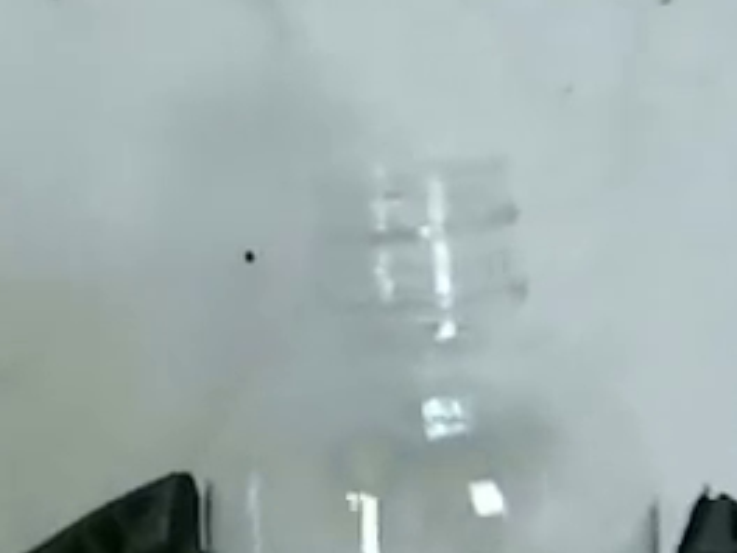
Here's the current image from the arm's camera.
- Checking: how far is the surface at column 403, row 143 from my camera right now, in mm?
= 137
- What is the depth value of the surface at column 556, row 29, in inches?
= 5.3
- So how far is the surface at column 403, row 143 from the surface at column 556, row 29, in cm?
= 2.0
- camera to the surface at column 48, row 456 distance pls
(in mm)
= 139
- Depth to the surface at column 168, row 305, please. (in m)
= 0.138
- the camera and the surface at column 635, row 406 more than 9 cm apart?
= yes
